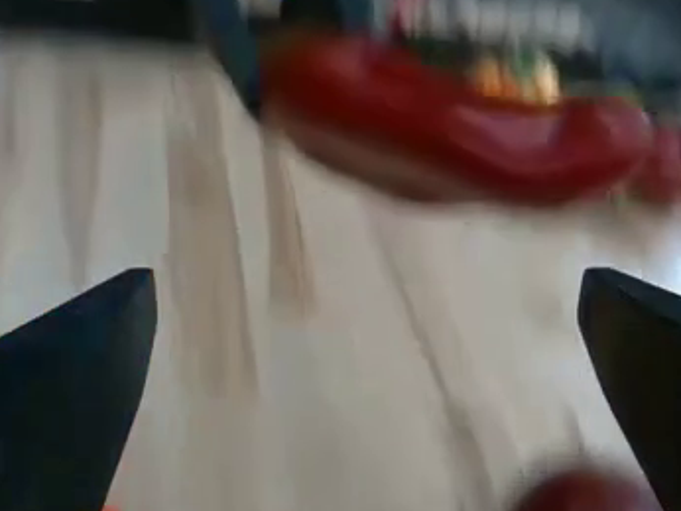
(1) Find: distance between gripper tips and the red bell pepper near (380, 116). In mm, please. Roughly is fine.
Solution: 37
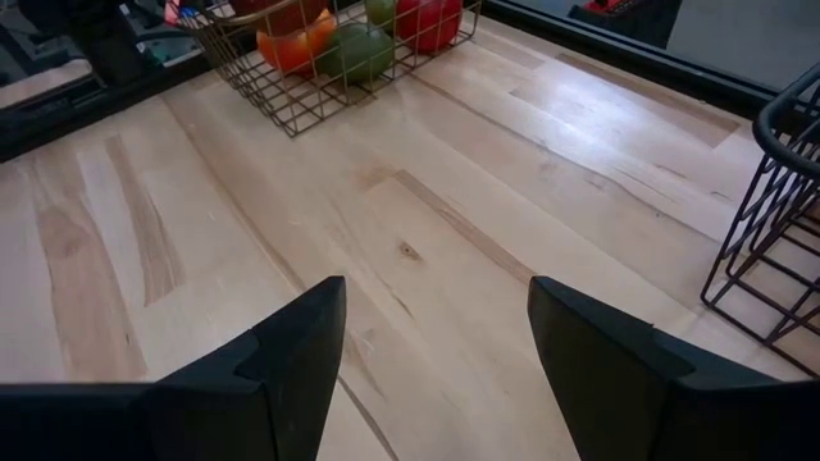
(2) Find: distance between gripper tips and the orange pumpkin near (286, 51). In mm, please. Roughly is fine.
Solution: 390
